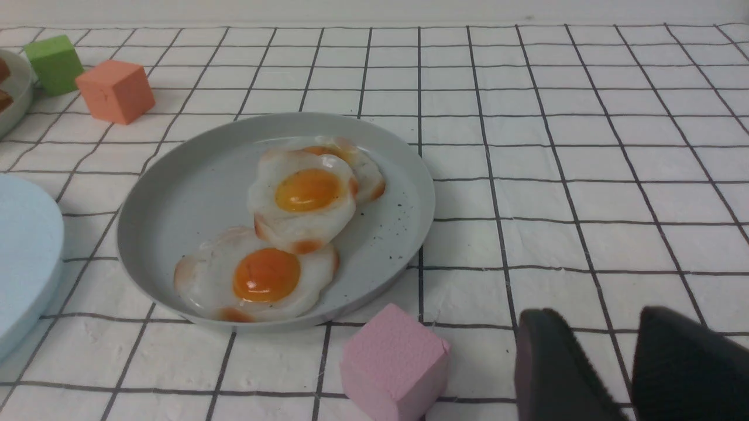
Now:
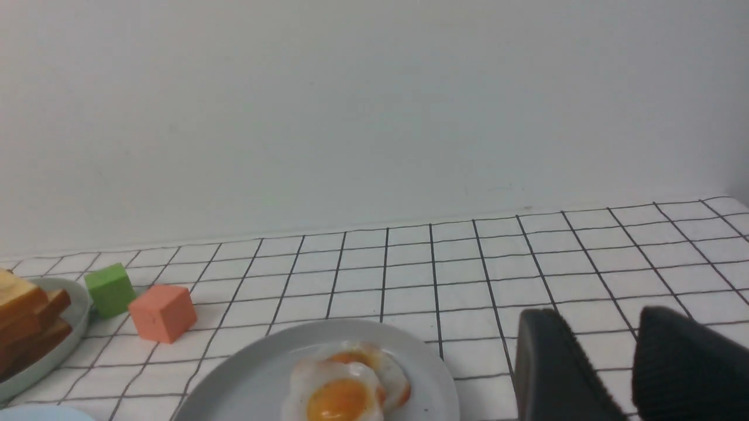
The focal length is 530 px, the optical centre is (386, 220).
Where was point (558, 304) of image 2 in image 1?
[549, 117]
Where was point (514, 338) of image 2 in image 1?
[497, 145]
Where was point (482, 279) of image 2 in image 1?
[471, 88]
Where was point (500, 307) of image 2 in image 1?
[486, 116]
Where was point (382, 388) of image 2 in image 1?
[356, 180]
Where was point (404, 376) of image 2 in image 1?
[379, 173]
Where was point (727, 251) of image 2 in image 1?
[733, 78]
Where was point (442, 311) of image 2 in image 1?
[425, 116]
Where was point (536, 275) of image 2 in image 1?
[529, 87]
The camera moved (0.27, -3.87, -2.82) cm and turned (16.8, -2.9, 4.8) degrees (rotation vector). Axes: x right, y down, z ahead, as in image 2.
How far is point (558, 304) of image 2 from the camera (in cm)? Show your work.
Same point in image 1: (549, 117)
Lens distortion: small
Without the rotation = (549, 117) rotated by (-16.8, 2.9, -4.8) degrees = (573, 259)
Parallax in y = 259 - 304 = -45 px
Pixels from centre = 259 - 220 = 39 px
Depth = (focal length * move down - pixels from centre * move ahead) / parallax = (530 * (-3.87) - 39 * (-2.82)) / (-45) = (-2051.1 - (-109.98)) / (-45) = -1941.12 / (-45) = 43.1 cm
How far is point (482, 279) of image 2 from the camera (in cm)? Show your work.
Same point in image 1: (471, 88)
Lens distortion: small
Without the rotation = (471, 88) rotated by (-16.8, 2.9, -4.8) degrees = (491, 238)
Parallax in y = 238 - 279 = -41 px
Pixels from centre = 238 - 220 = 18 px
Depth = (focal length * move down - pixels from centre * move ahead) / parallax = (530 * (-3.87) - 18 * (-2.82)) / (-41) = (-2051.1 - (-50.76)) / (-41) = -2000.34 / (-41) = 48.8 cm
